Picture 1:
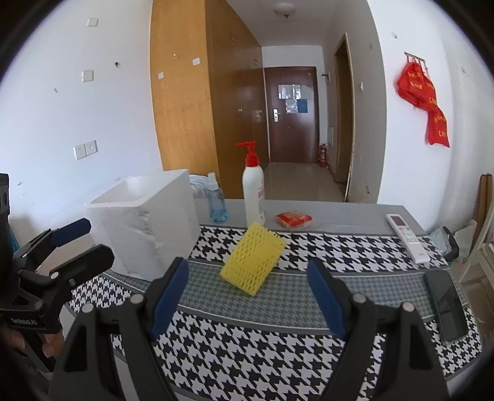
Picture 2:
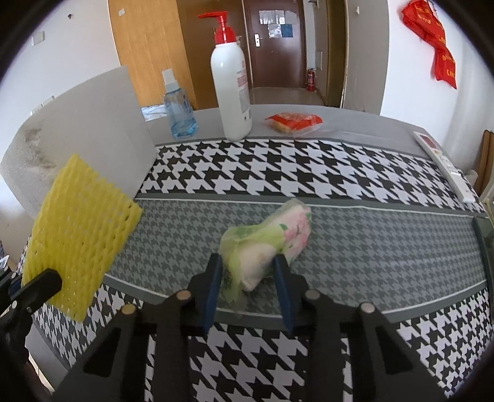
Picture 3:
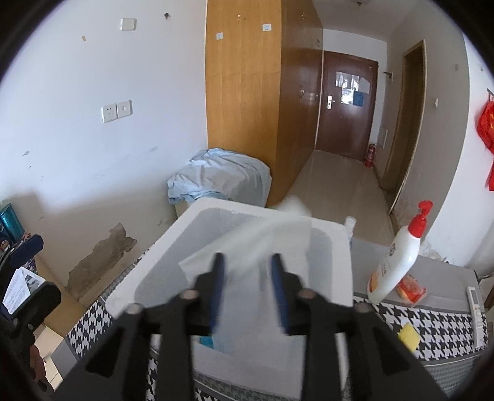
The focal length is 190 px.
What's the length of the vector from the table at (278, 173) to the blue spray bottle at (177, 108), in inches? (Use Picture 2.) I'd say 8.1 inches.
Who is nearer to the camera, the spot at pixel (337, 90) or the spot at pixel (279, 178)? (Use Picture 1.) The spot at pixel (337, 90).
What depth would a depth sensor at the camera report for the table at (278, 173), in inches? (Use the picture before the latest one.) Somewhere near 8.4 inches.
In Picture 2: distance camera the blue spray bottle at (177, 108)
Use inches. Its depth is about 10.5 inches.
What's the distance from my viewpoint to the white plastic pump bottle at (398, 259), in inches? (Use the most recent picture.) About 8.1 inches.
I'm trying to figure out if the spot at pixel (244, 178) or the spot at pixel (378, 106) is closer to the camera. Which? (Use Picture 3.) the spot at pixel (244, 178)
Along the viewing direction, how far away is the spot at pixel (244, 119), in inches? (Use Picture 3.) 49.1 inches or so.
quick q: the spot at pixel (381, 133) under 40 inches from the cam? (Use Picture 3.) No
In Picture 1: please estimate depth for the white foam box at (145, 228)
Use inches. Roughly 9.7 inches from the viewpoint.
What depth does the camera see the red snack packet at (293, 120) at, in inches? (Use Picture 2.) 10.1 inches.
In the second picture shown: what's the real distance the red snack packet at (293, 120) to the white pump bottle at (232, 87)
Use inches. ~4.1 inches
